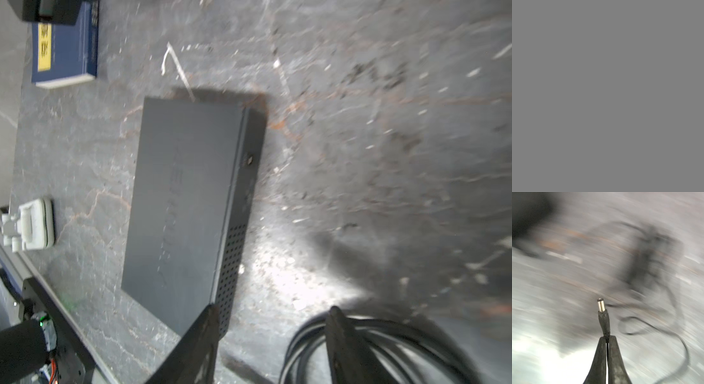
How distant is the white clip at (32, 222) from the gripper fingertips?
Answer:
Approx. 15.4in.
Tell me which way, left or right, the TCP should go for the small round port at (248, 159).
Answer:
Left.
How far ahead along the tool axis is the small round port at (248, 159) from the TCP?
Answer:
Approx. 3.1in.
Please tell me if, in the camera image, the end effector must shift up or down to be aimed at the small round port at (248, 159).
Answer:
Up.
